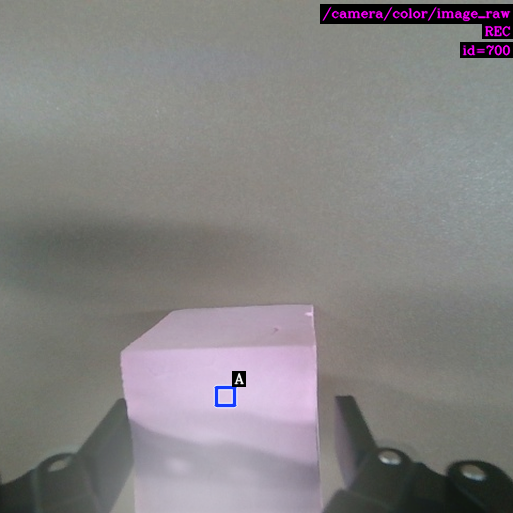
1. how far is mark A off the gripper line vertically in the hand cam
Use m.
0.020 m up
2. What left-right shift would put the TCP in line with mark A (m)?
0.002 m to the left
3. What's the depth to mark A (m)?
0.130 m
